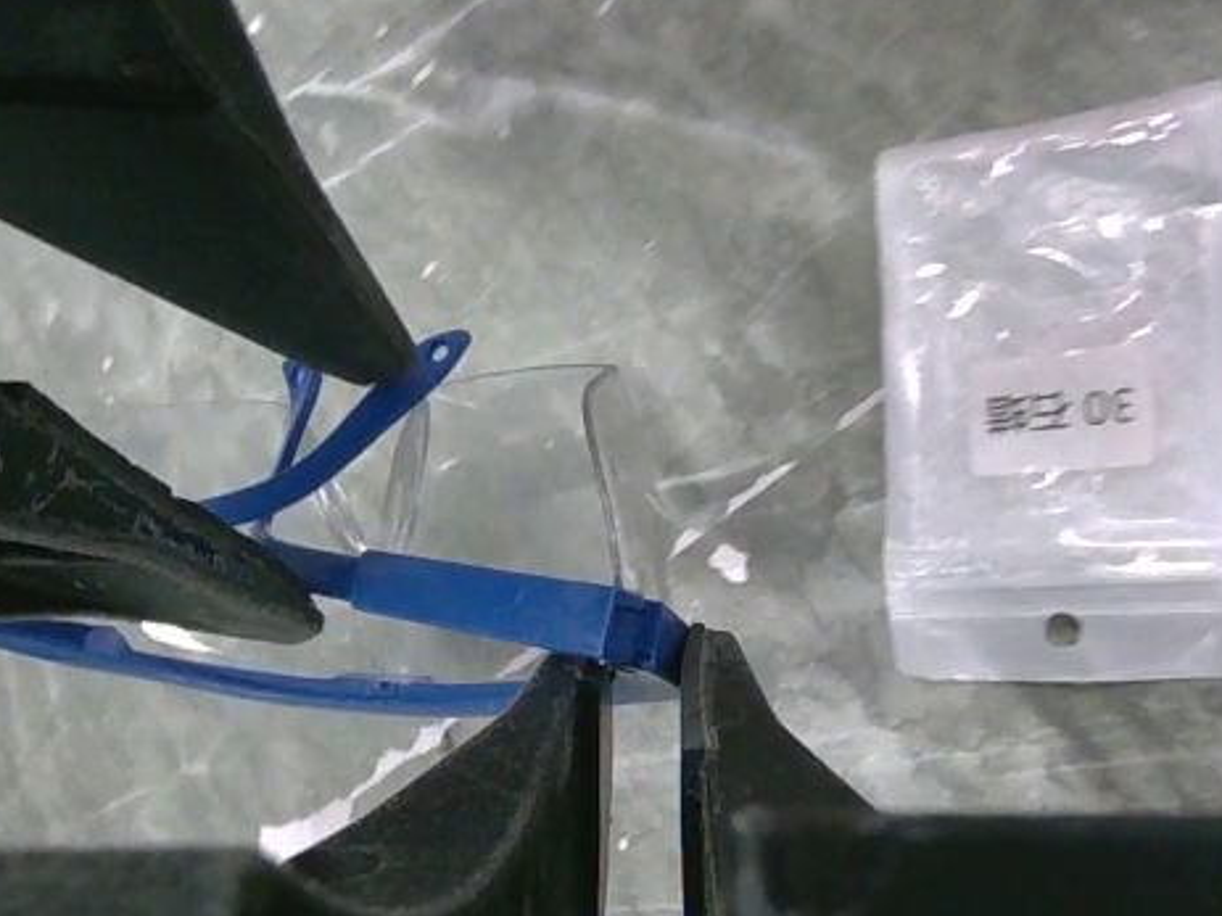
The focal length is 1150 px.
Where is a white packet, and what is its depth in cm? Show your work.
Location: (1067, 455)
Endpoints: (1046, 126), (1077, 679)
Size in the image = √((1077 - 1046)² + (679 - 126)²) = 554 px
True size ≈ 9.5 cm
Depth = focal length × true size / size in the image = 1150 × 9.5 / 554 = 19.7 cm
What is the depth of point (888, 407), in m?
0.206
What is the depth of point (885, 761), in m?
0.204
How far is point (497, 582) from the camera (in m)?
0.131
